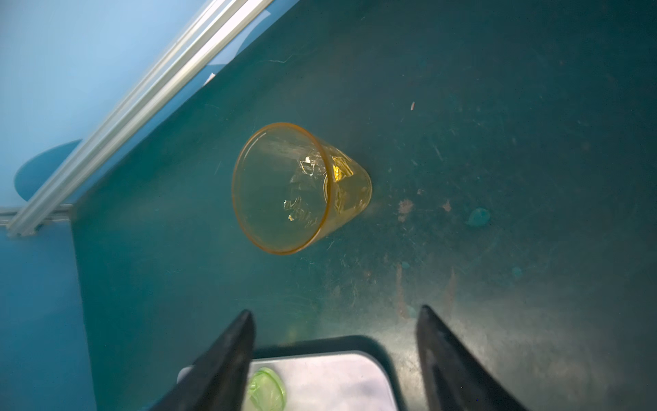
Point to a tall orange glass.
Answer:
(295, 188)

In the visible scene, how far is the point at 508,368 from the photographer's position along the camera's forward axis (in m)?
0.210

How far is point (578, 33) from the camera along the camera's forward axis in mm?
190

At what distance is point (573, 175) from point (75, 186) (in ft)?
2.477

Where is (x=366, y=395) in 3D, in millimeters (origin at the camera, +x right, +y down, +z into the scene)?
(43, 222, 265)

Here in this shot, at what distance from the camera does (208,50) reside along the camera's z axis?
289 millimetres

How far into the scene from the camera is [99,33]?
299 mm

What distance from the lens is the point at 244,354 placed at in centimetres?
7.7

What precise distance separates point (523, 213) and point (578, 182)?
0.145 ft

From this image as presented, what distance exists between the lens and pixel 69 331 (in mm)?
564

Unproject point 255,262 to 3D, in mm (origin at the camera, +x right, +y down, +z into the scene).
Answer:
(-111, 102, 342)

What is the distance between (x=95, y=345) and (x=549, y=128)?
36.56 inches

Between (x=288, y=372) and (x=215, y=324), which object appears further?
(x=215, y=324)

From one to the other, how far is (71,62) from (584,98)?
589 millimetres

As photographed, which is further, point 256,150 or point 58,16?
point 58,16

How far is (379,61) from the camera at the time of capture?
0.861ft

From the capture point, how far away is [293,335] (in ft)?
1.024

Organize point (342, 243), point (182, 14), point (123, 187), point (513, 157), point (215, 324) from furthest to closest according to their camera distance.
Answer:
point (123, 187)
point (215, 324)
point (182, 14)
point (342, 243)
point (513, 157)
